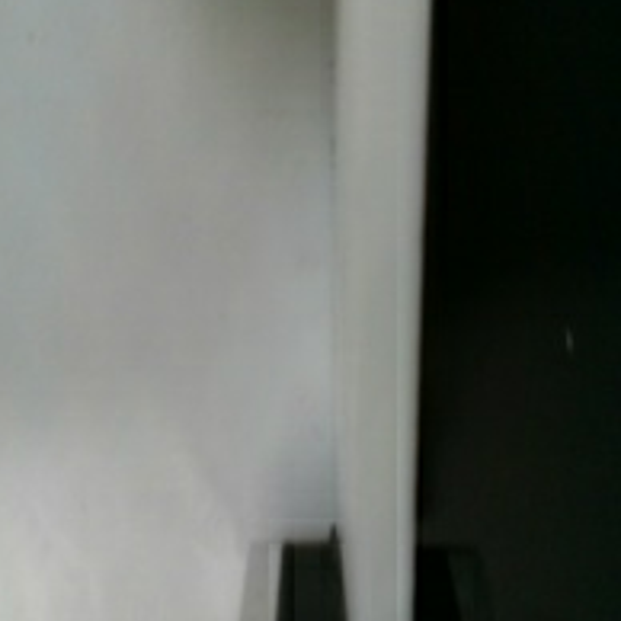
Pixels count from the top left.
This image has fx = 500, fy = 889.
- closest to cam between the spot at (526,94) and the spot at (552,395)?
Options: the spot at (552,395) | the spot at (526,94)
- the spot at (526,94)
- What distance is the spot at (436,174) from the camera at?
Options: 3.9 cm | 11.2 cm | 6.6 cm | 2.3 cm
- 6.6 cm
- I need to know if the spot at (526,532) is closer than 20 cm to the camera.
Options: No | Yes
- Yes
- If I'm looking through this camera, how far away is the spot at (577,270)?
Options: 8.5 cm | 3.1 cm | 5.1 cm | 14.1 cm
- 8.5 cm
